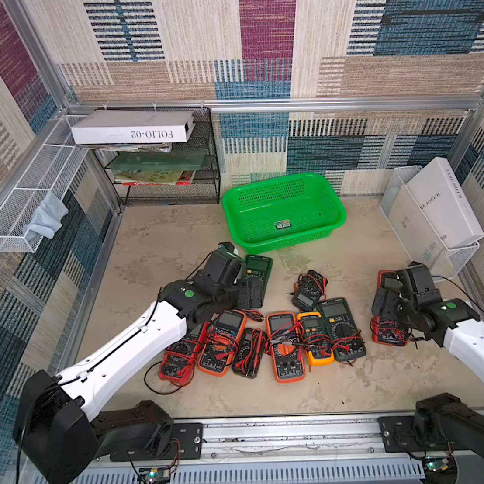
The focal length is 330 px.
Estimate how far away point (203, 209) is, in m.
1.21
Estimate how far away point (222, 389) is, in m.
0.82
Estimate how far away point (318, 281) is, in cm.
96.3
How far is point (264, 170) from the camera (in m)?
1.18
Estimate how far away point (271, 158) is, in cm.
114.1
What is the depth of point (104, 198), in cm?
119.7
